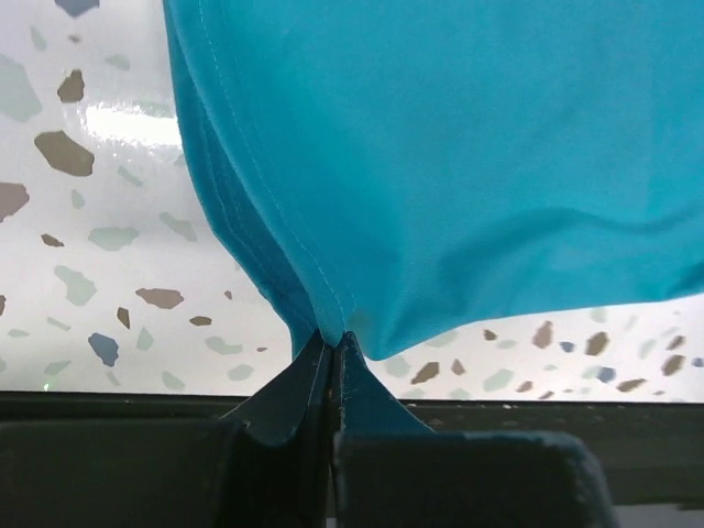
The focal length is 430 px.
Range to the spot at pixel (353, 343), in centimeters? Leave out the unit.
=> 12.5
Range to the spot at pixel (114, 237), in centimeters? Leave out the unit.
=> 18.8
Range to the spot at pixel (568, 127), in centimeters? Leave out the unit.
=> 18.8
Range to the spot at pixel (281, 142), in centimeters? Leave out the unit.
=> 17.9
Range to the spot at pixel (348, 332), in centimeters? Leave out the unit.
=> 13.7
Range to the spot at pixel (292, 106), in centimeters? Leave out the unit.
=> 17.3
